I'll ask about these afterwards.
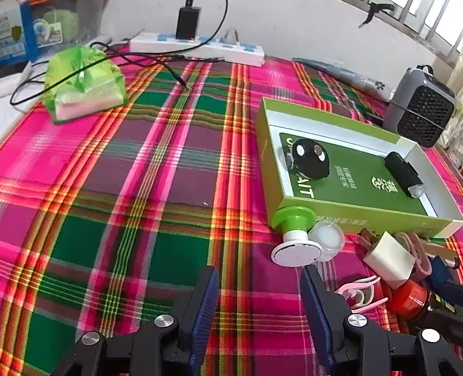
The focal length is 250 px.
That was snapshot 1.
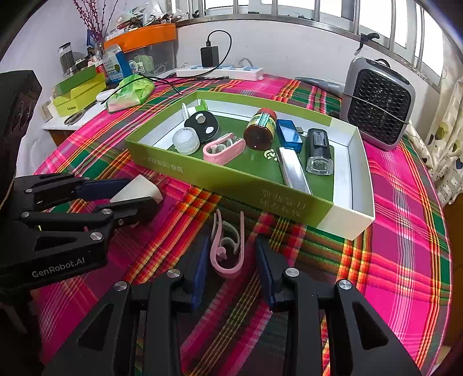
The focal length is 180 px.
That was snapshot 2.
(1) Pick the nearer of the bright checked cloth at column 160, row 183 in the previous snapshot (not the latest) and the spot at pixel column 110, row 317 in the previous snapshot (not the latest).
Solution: the spot at pixel column 110, row 317 in the previous snapshot (not the latest)
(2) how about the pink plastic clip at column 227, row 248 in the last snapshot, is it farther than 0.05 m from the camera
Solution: yep
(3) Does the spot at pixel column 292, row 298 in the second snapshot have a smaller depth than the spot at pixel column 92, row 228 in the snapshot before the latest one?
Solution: yep
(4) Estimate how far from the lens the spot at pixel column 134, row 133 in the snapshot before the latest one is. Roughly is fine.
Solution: about 0.24 m
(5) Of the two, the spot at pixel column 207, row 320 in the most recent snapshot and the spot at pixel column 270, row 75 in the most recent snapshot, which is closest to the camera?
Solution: the spot at pixel column 207, row 320 in the most recent snapshot
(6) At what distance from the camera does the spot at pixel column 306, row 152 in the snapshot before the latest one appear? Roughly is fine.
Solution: about 0.23 m
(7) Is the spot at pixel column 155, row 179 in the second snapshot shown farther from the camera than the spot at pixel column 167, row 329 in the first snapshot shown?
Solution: yep
